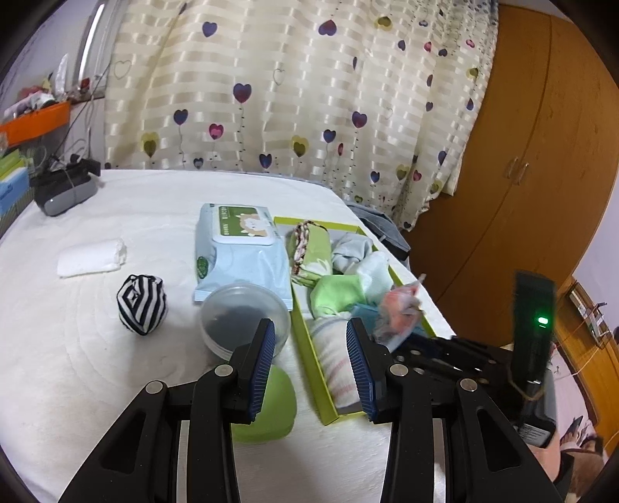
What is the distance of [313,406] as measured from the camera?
0.594 ft

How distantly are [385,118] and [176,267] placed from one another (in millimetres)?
843

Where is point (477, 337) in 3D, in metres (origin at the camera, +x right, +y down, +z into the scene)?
(0.715, 0.315, 0.788)

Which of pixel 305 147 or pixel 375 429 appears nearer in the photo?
pixel 375 429

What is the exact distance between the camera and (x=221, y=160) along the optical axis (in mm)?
660

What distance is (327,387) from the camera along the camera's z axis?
0.558 ft

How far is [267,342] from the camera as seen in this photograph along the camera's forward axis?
0.103m

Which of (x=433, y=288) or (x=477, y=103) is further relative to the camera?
(x=433, y=288)

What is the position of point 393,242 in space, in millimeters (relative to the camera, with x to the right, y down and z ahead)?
(270, -66, 726)

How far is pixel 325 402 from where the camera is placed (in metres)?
0.165

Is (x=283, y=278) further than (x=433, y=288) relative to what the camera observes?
No

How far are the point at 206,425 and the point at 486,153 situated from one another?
112.7 cm

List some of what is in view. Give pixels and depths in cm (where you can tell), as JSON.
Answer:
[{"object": "striped sock ball", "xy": [141, 304], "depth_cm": 17.8}, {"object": "lime green tray", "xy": [305, 348], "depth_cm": 20.8}, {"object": "white rolled cloth", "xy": [92, 257]}, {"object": "clear-lidded jar", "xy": [243, 317]}, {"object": "wet wipes pack", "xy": [240, 247], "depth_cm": 21.5}]

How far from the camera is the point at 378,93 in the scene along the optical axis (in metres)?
0.669

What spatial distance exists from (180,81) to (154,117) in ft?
0.389

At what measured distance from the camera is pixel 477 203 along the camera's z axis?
78.9 cm

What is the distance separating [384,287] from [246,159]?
62.9 centimetres

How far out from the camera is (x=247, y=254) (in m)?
0.216
